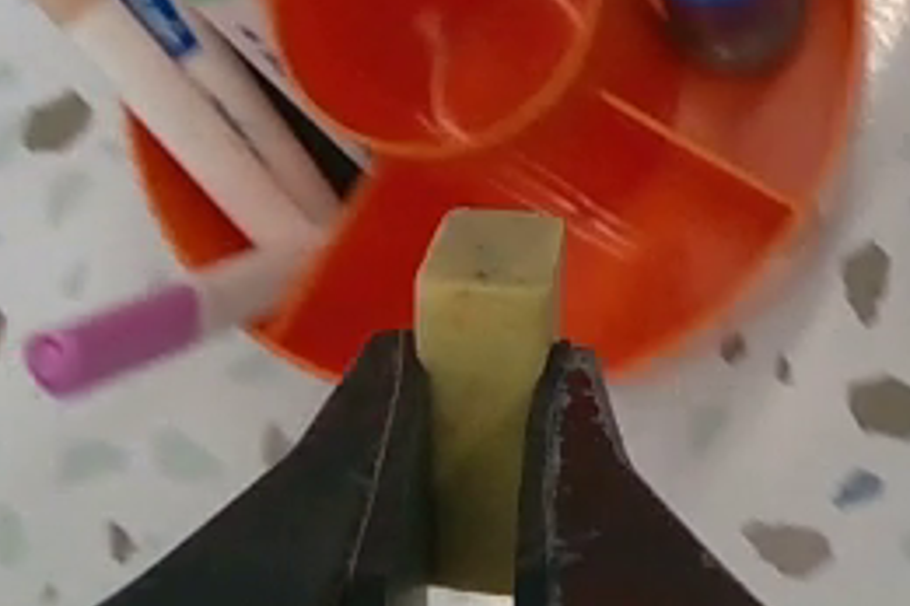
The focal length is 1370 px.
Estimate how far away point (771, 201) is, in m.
0.25
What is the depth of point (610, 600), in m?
0.08
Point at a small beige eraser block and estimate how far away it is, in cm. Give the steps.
Location: (488, 288)
Edges: (470, 588), (492, 211)
Span in pixels = sqrt((492 - 470)^2 + (588 - 211)^2) = 378 px
Actual span ≈ 3.9 cm
Distance = focal length * actual span / span in pixels = 1370 * 3.9 / 378 = 14.1 cm
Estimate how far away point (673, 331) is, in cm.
24.5
